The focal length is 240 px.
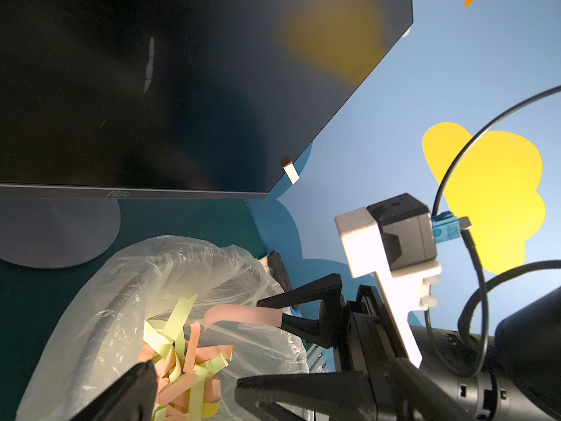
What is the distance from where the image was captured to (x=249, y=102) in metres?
0.279

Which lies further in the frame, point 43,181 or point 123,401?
point 43,181

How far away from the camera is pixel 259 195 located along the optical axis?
494 millimetres

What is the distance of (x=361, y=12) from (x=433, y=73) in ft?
1.344

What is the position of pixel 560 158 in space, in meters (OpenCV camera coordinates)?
(0.552, -0.095, 0.499)

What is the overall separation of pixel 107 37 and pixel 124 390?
7.52 inches

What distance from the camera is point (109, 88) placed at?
0.180m

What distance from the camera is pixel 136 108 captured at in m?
0.204

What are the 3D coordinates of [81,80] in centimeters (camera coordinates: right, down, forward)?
(-13.5, -8.2, 16.6)

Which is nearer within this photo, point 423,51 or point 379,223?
point 379,223

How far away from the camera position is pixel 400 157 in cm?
63.1

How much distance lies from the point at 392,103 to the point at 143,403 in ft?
2.351

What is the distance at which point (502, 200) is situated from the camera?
54.1cm

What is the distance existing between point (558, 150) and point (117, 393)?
754mm

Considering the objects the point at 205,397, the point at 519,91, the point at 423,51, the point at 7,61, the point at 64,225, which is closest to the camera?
the point at 7,61

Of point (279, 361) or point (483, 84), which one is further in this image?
point (483, 84)

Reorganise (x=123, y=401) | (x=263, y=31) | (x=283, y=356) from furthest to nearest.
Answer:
(x=283, y=356)
(x=263, y=31)
(x=123, y=401)

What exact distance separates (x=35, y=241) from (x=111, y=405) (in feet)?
1.327

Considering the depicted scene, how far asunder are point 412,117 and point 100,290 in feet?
2.252

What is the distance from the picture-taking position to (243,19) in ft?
0.679

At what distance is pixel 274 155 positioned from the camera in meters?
0.404

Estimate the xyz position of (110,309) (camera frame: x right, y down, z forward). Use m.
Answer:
(-0.113, 0.062, 0.153)

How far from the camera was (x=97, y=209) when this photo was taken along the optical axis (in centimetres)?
41.1
